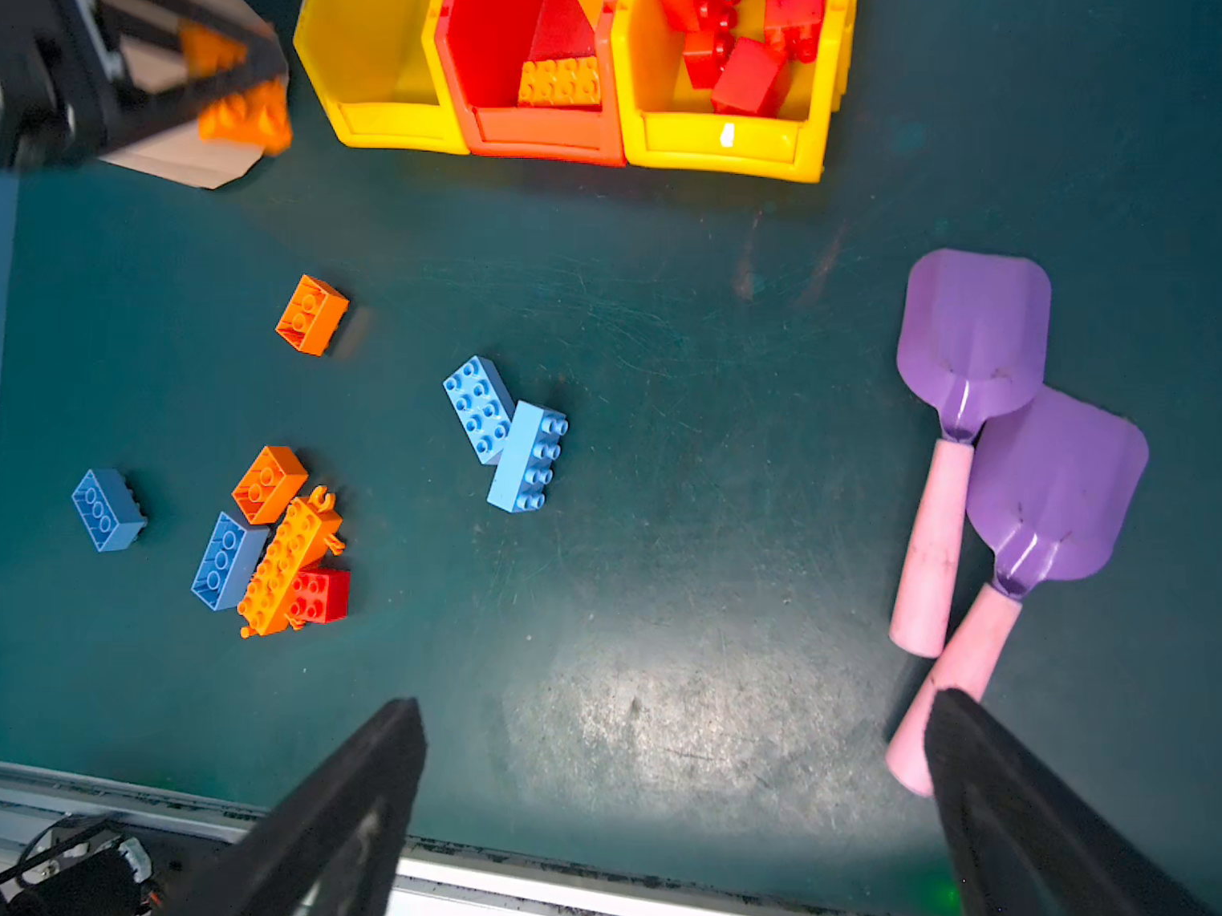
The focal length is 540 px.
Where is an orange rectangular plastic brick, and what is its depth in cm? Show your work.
Pixel: (274, 480)
Opposite edges: (245, 518), (293, 453)
Size in pixels = √((293 - 245)² + (518 - 453)²) = 81 px
Real size ≈ 6.0 cm
Distance = focal length · real size / size in pixels = 540 · 6.0 / 81 = 40.0 cm
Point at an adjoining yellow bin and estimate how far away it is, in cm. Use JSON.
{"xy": [675, 131], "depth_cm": 31.7}
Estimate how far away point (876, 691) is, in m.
0.295
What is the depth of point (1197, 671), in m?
0.255
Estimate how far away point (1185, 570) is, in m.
0.260
